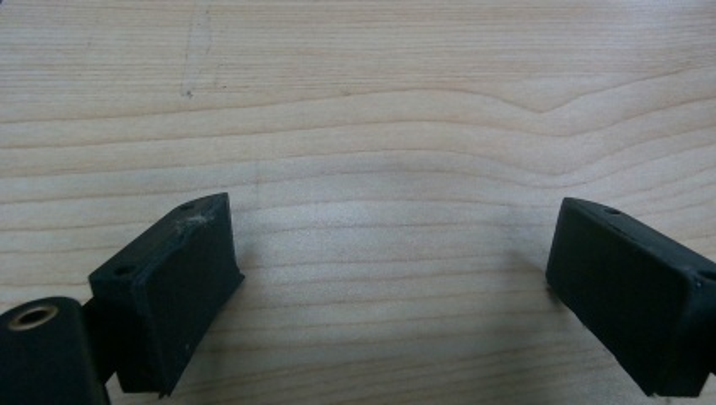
Seen from the camera, the surface at [306, 63] lies further off than the surface at [406, 375] by about 4.6 cm.
From the viewpoint of this photo, the surface at [338, 215] is 10.8 cm away.
The range from the camera to the surface at [477, 225] is 10.7 cm.
Seen from the camera, the surface at [635, 162] lies at a depth of 11.6 cm.
Along the camera's viewing axis, the surface at [316, 188] is 11.2 cm out.
